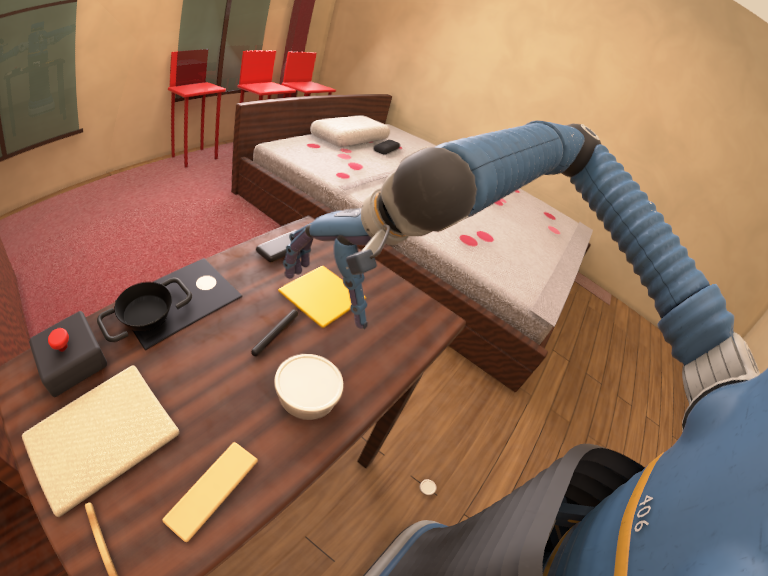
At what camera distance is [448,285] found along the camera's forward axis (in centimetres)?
171.6

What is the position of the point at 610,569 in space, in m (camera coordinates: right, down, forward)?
(0.281, 0.349, 0.293)

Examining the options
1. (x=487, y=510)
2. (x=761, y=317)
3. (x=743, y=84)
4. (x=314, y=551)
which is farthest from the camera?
(x=761, y=317)

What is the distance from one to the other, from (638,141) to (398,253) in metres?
2.078

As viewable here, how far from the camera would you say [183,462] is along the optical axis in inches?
16.18

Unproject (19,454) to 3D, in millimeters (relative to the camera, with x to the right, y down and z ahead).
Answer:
(-543, 248, 304)

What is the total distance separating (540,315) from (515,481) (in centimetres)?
73.2

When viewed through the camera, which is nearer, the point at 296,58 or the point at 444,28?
the point at 444,28

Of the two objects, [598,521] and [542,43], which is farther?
[542,43]

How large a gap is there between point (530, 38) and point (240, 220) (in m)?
2.590

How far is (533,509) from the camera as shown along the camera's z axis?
16.87 inches

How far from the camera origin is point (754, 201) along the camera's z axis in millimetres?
1651

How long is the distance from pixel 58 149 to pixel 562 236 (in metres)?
3.767

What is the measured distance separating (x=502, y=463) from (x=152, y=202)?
2627mm

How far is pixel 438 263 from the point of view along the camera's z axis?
1721 mm

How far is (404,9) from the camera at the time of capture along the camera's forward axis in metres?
2.703

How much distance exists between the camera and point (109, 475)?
0.344 metres

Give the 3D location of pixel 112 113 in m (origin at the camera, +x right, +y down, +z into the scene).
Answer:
(-2.131, -1.370, 2.070)

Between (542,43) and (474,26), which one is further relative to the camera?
(474,26)

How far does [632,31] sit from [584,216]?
5.162ft

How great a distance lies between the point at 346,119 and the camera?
2.608 m

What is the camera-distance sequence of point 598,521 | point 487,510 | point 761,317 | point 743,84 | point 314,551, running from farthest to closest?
point 761,317 > point 743,84 > point 314,551 > point 487,510 > point 598,521

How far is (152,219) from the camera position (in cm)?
200.7
